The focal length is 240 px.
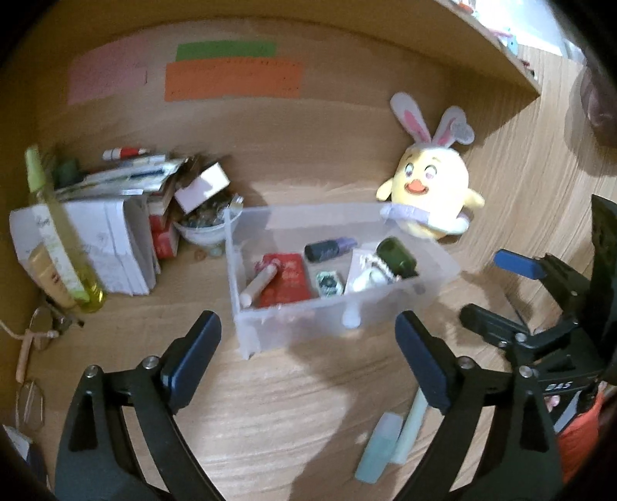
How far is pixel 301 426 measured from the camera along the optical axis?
0.166 m

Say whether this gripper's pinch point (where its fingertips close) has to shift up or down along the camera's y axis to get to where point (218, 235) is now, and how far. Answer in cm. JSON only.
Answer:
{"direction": "up", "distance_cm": 5.3}

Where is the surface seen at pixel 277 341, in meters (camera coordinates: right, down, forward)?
(-0.029, 0.089, 0.215)

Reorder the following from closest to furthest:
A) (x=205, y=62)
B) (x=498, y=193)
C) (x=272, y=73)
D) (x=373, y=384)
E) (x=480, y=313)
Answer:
(x=480, y=313) < (x=373, y=384) < (x=205, y=62) < (x=272, y=73) < (x=498, y=193)

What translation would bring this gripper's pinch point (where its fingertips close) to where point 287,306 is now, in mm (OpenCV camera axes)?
(-16, 10, 51)

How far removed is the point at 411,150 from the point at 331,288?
0.295m

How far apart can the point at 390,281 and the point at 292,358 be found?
0.547 feet

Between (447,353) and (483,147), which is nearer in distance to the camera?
(447,353)

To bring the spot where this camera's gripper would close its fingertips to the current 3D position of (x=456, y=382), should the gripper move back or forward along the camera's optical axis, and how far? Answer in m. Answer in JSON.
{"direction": "back", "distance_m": 0.072}

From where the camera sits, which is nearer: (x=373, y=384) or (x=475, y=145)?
(x=373, y=384)

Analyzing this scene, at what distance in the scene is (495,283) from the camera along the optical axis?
1.124ft

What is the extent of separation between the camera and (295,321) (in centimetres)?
19.7

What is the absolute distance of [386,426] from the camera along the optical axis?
6.20 inches

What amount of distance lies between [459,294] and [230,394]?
13.70 inches

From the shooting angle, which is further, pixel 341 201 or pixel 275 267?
pixel 341 201

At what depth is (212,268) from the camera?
1.010ft

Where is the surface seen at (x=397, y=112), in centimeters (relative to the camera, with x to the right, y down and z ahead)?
(16.5, -25.2, 36.3)

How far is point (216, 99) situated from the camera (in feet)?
0.907

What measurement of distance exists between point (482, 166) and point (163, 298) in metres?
0.562

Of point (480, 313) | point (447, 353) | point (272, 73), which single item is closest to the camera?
point (447, 353)

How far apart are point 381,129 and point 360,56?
0.484 ft

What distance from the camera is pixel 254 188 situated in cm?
38.7

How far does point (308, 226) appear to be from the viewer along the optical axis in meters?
0.333

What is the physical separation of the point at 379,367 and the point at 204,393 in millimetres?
178

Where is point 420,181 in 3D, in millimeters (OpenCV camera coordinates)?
(191, -115, 358)

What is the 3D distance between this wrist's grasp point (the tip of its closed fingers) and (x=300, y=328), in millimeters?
89

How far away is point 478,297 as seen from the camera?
31.4cm
